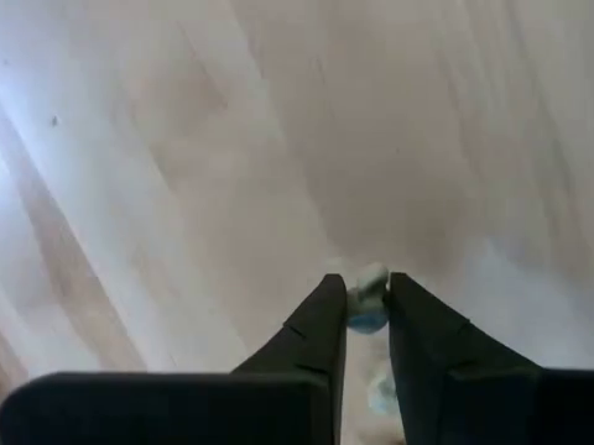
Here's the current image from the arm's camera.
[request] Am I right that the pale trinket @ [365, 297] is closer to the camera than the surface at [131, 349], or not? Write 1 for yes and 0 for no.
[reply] 1
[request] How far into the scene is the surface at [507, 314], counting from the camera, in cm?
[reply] Around 11.6 centimetres.
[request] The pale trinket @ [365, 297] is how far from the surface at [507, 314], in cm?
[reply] About 5.2 centimetres apart.
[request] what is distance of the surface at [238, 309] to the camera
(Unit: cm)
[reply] I'd estimate 13.8 centimetres.
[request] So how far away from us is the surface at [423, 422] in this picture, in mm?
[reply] It's about 70 millimetres away.
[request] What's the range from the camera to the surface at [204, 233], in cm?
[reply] Roughly 13.2 centimetres from the viewpoint.
